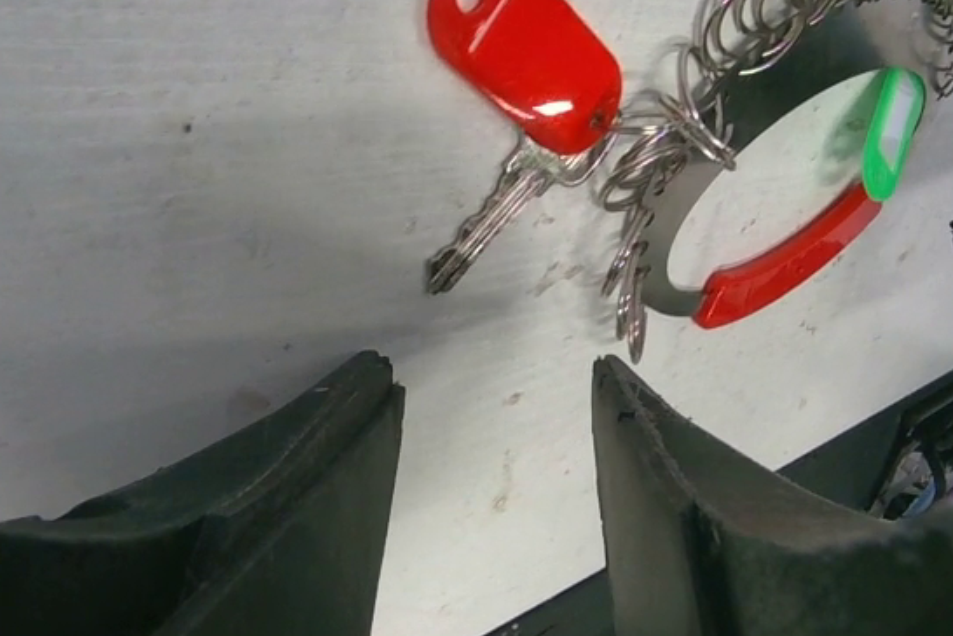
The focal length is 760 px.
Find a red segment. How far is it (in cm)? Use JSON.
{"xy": [751, 283], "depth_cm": 22.1}
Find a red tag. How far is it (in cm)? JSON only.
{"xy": [510, 35], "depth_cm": 13.0}
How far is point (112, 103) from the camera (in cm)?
10.0
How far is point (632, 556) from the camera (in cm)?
9.0
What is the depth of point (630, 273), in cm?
18.6
